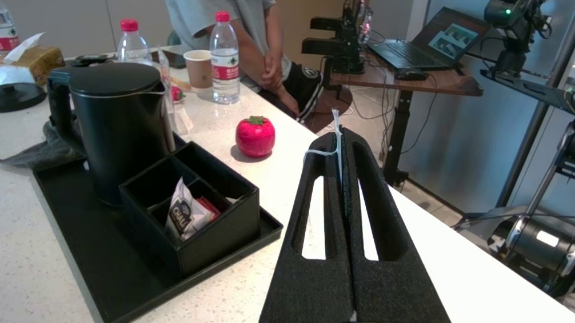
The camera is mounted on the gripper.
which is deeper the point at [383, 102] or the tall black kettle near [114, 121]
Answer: the point at [383, 102]
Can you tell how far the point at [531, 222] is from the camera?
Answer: 110.3 cm
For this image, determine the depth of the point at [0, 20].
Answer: 96.1 cm
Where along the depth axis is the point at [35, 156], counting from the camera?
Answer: 65.8 cm
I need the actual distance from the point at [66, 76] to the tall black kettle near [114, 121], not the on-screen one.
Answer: 11.1 cm
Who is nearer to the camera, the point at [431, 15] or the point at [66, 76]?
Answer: the point at [66, 76]
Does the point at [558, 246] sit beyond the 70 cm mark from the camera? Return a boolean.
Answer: true
